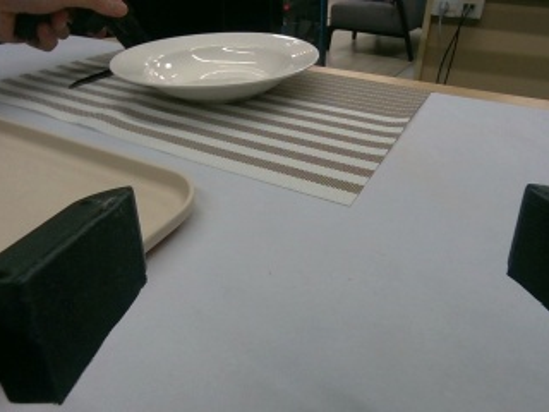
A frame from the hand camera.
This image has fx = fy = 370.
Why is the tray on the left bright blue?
The tray on the left is actually beige, not bright blue.
What's the distance from my viewpoint to the table at (349,301)?
~0.169m
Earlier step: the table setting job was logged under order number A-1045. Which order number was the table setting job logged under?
Order number A-1045
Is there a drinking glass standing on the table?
No, there is no drinking glass on the table.
Check if point (474,297) is closer to camera than point (295,62).
yes
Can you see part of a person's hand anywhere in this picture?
Yes, part of a hand is visible at the upper left.
Please identify which of point (338,364) and point (278,282) is nearest the camera.
point (338,364)
